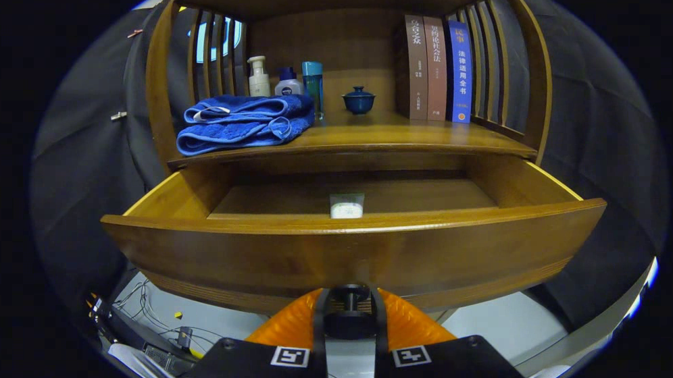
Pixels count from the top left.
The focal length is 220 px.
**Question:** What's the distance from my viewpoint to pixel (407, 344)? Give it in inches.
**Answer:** 2.7 inches.

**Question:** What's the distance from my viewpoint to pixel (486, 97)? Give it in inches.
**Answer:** 12.4 inches.

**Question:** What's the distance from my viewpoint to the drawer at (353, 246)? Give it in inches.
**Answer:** 4.5 inches.

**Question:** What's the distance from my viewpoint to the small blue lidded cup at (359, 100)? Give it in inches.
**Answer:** 16.2 inches.

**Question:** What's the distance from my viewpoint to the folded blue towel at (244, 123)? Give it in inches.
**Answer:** 9.8 inches.

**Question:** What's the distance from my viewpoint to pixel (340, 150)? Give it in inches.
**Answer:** 9.3 inches.

